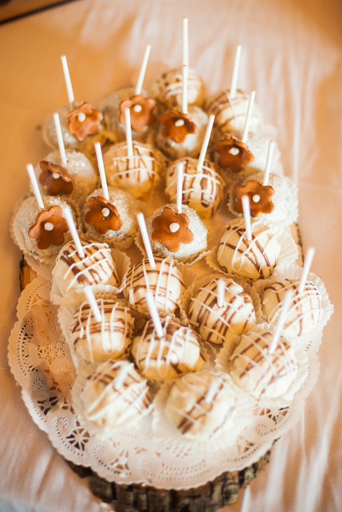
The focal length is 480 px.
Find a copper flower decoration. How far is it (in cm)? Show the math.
Position in the image: (171, 229)
Opposite edges: (161, 214), (182, 243)
Apparent size = √((182 − 161)² + (243 − 214)²) = 36 px
Physical size ≈ 2.5 cm
Distance from the camera = focal length × physical size ÷ apparent size = 480 × 2.5 ÷ 36 = 33.3 cm
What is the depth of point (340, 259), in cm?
40.9
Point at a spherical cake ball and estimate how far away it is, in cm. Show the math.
Position in the image: (115, 395)
Opposite edges: (100, 426), (131, 363)
Apparent size = √((131 − 100)² + (426 − 363)²) = 70 px
Physical size ≈ 4.2 cm
Distance from the camera = focal length × physical size ÷ apparent size = 480 × 4.2 ÷ 70 = 28.8 cm
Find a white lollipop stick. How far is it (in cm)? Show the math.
Position in the image: (281, 321)
Opposite edges: (271, 353), (290, 289)
Apparent size = √((290 − 271)² + (353 − 289)²) = 67 px
Physical size ≈ 3.9 cm
Distance from the camera = focal length × physical size ÷ apparent size = 480 × 3.9 ÷ 67 = 27.9 cm
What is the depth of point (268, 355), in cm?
29.6
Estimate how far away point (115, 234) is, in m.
0.357
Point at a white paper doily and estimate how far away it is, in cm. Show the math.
Position in the image: (131, 443)
Opposite edges: (11, 366), (255, 461)
Apparent size = √((255 − 11)² + (461 − 366)²) = 262 px
Physical size ≈ 16.7 cm
Distance from the camera = focal length × physical size ÷ apparent size = 480 × 16.7 ÷ 262 = 30.6 cm
